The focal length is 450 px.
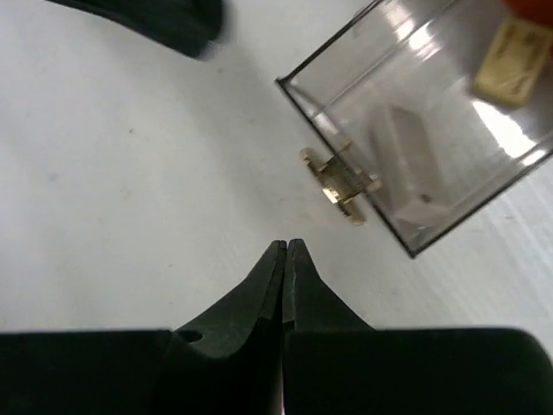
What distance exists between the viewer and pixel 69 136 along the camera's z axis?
276mm

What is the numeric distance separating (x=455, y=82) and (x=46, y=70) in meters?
0.237

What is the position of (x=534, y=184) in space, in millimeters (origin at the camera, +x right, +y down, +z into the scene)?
(117, -10, 196)

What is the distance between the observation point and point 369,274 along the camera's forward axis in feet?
0.728

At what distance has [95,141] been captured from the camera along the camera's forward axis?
0.885ft

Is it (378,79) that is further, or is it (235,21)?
(235,21)

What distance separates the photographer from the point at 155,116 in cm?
25.6

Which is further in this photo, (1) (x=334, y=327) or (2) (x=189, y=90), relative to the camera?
(2) (x=189, y=90)

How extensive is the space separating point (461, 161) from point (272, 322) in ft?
0.514

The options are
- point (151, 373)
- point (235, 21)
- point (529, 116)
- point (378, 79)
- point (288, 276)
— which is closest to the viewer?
point (151, 373)

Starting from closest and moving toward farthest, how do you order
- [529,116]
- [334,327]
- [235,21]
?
1. [334,327]
2. [529,116]
3. [235,21]

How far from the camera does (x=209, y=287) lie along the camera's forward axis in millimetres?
250

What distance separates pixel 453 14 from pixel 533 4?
0.034 metres

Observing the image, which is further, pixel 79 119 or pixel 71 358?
pixel 79 119

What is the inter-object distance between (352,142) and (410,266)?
0.219ft

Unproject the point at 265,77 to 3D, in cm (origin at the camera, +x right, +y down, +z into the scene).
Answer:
(-0.5, -6.8, 23.5)

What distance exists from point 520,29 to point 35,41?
0.270 meters

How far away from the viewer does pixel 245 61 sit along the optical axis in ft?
0.781

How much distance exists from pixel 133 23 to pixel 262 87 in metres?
0.135

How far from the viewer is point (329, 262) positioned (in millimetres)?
228

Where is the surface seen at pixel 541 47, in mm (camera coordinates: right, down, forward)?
(108, -65, 175)

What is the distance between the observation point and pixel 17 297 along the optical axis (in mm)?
293

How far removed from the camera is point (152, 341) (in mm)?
35
